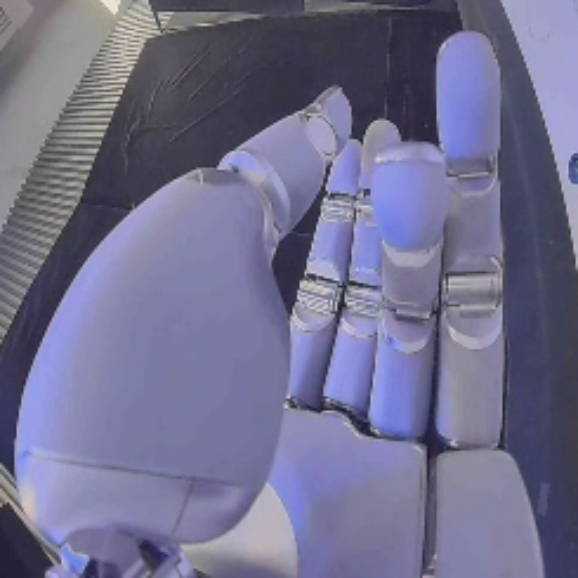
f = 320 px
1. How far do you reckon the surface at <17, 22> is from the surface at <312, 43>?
1974 millimeters.
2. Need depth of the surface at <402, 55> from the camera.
913 millimeters.
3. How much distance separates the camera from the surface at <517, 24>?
243 millimeters.
